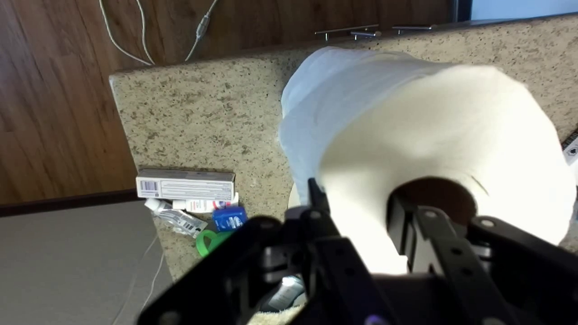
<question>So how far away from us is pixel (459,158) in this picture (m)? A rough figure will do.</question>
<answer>About 0.15 m.</answer>
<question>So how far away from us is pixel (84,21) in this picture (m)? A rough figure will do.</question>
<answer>About 1.25 m.</answer>
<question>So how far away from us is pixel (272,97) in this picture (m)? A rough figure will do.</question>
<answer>About 0.48 m.</answer>
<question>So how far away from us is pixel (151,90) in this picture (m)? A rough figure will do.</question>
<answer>About 0.47 m.</answer>
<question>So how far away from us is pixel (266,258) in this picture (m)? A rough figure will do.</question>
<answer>About 0.11 m.</answer>
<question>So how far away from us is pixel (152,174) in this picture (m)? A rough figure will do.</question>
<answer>About 0.50 m.</answer>
